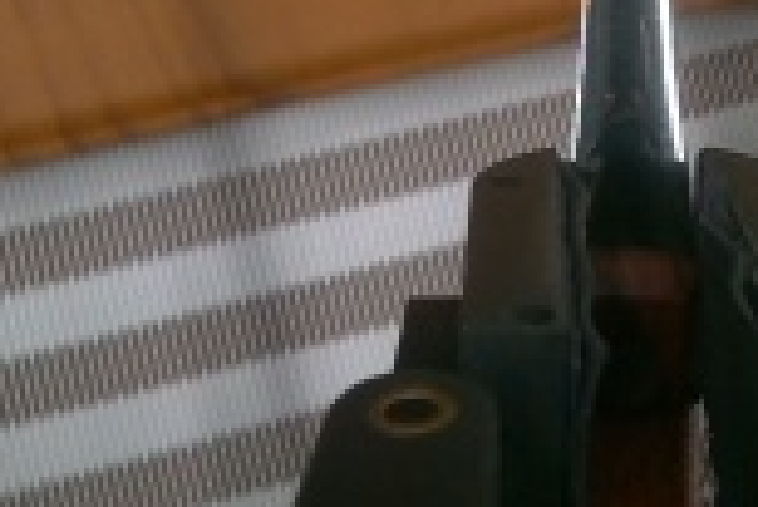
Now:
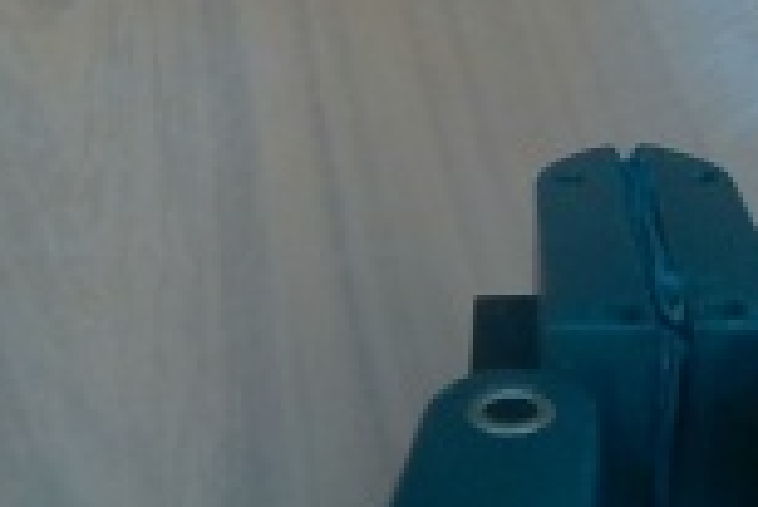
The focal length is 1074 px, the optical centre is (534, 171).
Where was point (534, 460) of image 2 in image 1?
on the gripper
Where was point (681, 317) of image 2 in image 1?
on the gripper
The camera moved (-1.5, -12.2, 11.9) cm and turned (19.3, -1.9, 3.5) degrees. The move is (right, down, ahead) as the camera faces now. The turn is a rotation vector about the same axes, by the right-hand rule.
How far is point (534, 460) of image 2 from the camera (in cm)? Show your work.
Match in image 1: it moves with the camera, so can't triangulate
Depth by eye ≈ 6.2 cm
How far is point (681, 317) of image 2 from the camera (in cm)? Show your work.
Match in image 1: it moves with the camera, so can't triangulate
Depth by eye ≈ 7.5 cm
